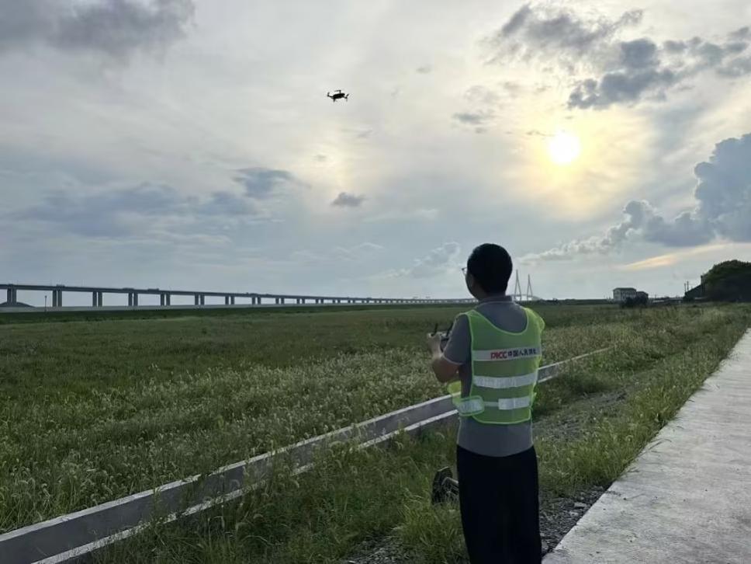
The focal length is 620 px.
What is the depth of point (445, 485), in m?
4.754
